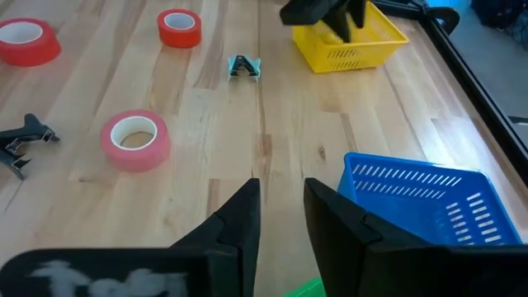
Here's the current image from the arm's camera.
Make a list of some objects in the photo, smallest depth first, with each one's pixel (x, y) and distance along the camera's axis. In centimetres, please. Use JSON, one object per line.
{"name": "pink tape roll", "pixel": [146, 157], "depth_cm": 25.4}
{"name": "blue plastic basket", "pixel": [435, 203], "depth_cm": 29.6}
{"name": "red tape roll", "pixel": [25, 42], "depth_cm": 30.3}
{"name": "teal and black clip", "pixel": [237, 63], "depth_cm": 36.3}
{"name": "yellow plastic basket", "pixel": [370, 45], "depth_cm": 37.3}
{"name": "red tape roll", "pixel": [178, 28], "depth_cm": 38.3}

